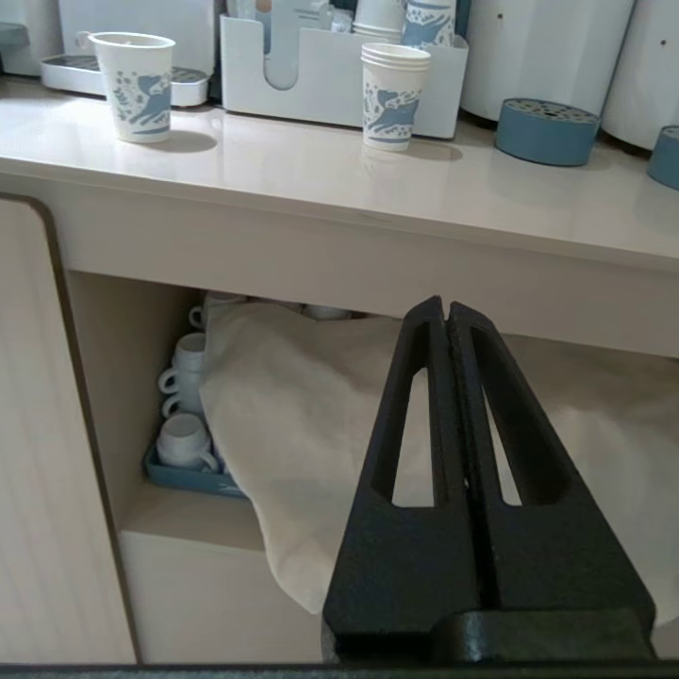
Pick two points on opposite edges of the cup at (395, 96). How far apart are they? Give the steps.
Physical size ≈ 6.0 cm
Endpoints: (363, 96), (420, 96)
Apparent size = 420 − 363 = 57 px
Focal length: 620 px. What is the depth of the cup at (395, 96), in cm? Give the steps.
Distance = focal length × physical size ÷ apparent size = 620 × 6.0 ÷ 57 = 65.3 cm
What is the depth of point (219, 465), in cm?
87.0
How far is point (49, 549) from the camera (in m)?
0.819
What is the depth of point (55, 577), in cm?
85.6
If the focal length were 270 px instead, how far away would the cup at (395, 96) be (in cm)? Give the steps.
Distance = focal length × physical size ÷ apparent size = 270 × 6.0 ÷ 57 = 28.4 cm
